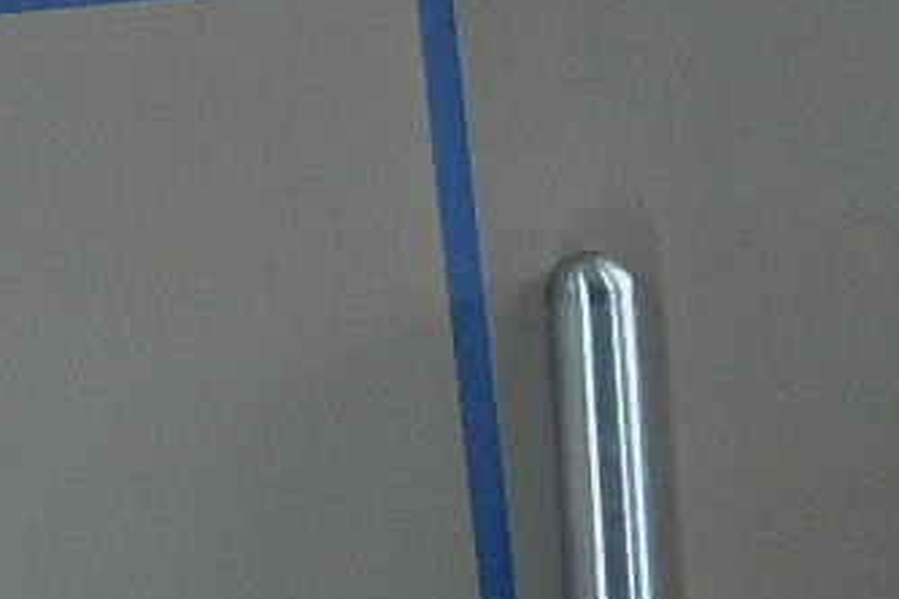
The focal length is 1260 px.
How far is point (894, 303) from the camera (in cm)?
34.4
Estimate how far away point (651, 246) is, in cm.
34.0
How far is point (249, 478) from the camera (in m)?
0.33
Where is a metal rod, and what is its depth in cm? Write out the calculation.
Pixel: (597, 344)
Edges: (561, 514), (650, 509)
Apparent size = √((650 − 561)² + (514 − 509)²) = 89 px
Actual size ≈ 2.3 cm
Depth = focal length × actual size ÷ apparent size = 1260 × 2.3 ÷ 89 = 32.6 cm
